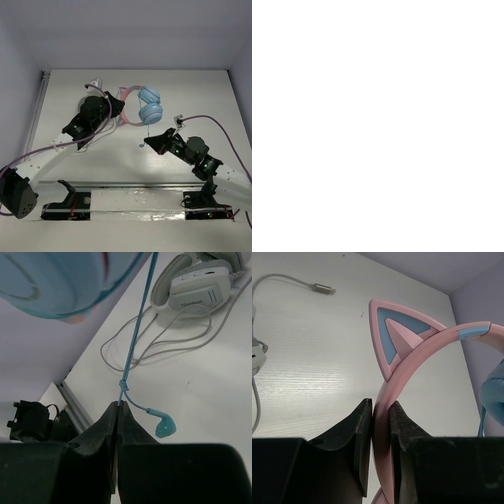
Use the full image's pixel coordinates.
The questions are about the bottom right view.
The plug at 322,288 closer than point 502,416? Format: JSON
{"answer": false}
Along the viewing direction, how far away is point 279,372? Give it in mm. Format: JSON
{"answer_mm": 353}
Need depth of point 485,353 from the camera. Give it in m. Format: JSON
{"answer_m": 0.714}
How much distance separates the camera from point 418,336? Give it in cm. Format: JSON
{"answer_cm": 13.2}
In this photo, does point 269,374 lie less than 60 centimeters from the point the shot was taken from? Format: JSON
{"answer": true}
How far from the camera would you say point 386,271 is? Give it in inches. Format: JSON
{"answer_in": 23.9}
